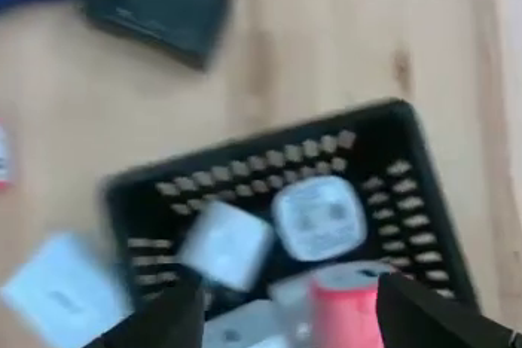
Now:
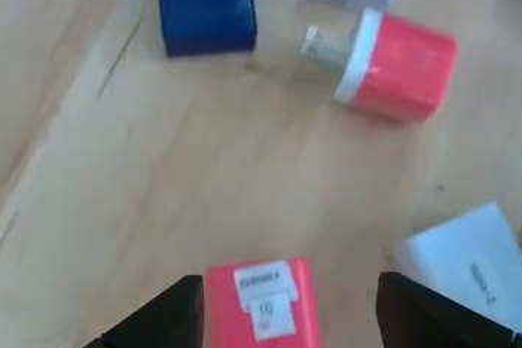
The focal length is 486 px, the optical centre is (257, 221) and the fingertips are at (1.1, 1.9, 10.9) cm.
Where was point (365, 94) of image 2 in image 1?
out of view
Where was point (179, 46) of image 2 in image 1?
out of view
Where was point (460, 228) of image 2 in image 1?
[36, 267]
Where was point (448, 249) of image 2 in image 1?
[33, 287]
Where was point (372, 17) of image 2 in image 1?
out of view
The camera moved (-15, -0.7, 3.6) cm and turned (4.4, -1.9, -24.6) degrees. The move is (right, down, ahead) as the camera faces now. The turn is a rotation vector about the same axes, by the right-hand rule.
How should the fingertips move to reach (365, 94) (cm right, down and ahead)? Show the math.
Same point in image 1: out of view, so can't triangulate
Depth ≈ 16.8 cm
Right of the camera = (x - centre x) · depth / focal length = (365 - 257) · 16.8 / 486 = 3.7 cm
Down from the camera = (y - centre y) · depth / focal length = (94 - 221) · 16.8 / 486 = -4.4 cm
Offset = (right, down, depth) - fingertips = (3.7, -4.4, 16.8) - (1.1, 1.9, 10.9) = (2.6, -6.3, 5.9) cm
Would the fingertips close on that exact spot? no
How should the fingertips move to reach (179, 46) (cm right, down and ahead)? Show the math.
Same point in image 1: out of view, so can't triangulate
Depth ≈ 17.9 cm
Right of the camera = (x - centre x) · depth / focal length = (179 - 257) · 17.9 / 486 = -2.9 cm
Down from the camera = (y - centre y) · depth / focal length = (46 - 221) · 17.9 / 486 = -6.4 cm
Offset = (right, down, depth) - fingertips = (-2.9, -6.4, 17.9) - (1.1, 1.9, 10.9) = (-4.0, -8.3, 7.0) cm
Would the fingertips close on that exact spot? no
